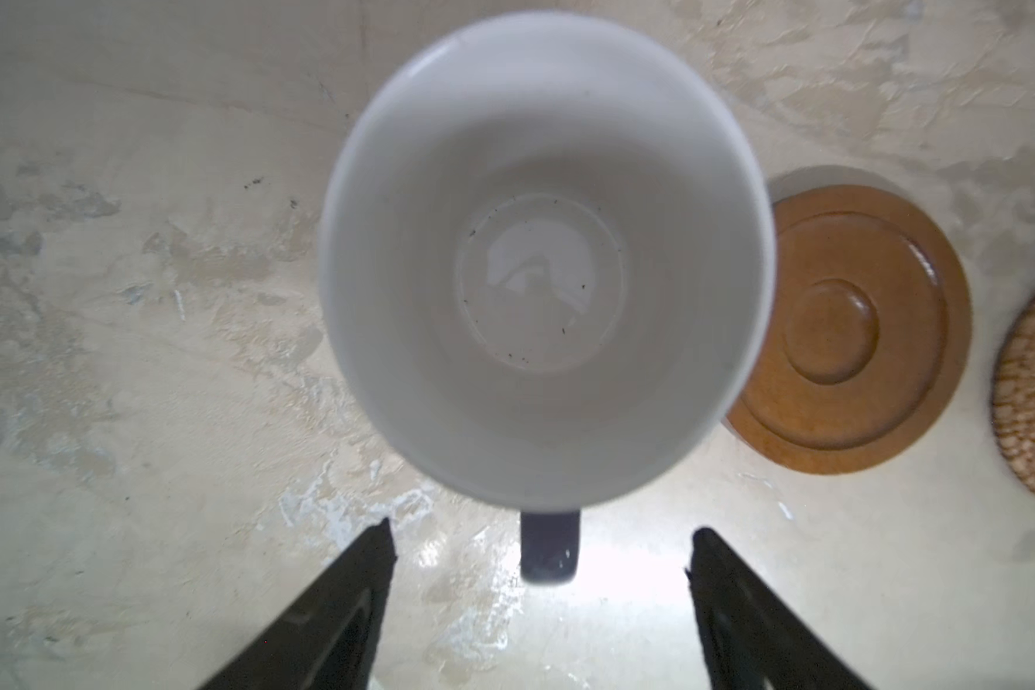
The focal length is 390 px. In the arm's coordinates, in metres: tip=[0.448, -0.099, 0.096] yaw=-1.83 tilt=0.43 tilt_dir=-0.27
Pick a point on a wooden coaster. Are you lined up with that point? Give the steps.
Wooden coaster: pixel (864, 354)
Spot straight below the gripper: (536, 554)
Error right in the picture ~ 0.137 m
Error up in the picture ~ 0.038 m
Picture right, in the arm's axes = (cos(yaw), sin(yaw)) = (cos(-1.83), sin(-1.83)) = (-0.256, -0.967)
Picture up, in the arm's axes = (-sin(yaw), cos(yaw)) = (0.967, -0.256)
Move = error right * picture right + error up * picture up = 0.137 * (-0.256, -0.967) + 0.038 * (0.967, -0.256) = (0.002, -0.142) m
Goal = tip + move = (0.448, -0.099) + (0.002, -0.142) = (0.450, -0.241) m
Distance to move = sqrt(0.002**2 + (-0.142)**2) = 0.142 m
Lined up (within 0.02 m)? 0.142 >= 0.02, so no
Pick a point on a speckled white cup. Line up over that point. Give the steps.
Speckled white cup: pixel (548, 252)
Spot straight below the gripper: (536, 554)
Error right in the picture ~ 0.004 m
Error up in the picture ~ 0.077 m
Picture right, in the arm's axes = (cos(yaw), sin(yaw)) = (cos(-1.83), sin(-1.83)) = (-0.256, -0.967)
Picture up, in the arm's axes = (-sin(yaw), cos(yaw)) = (0.967, -0.256)
Move = error right * picture right + error up * picture up = 0.004 * (-0.256, -0.967) + 0.077 * (0.967, -0.256) = (0.073, -0.024) m
Goal = tip + move = (0.448, -0.099) + (0.073, -0.024) = (0.521, -0.123) m
Distance to move = sqrt(0.073**2 + (-0.024)**2) = 0.077 m
Lined up before the move (within 0.02 m)? 0.077 >= 0.02, so no
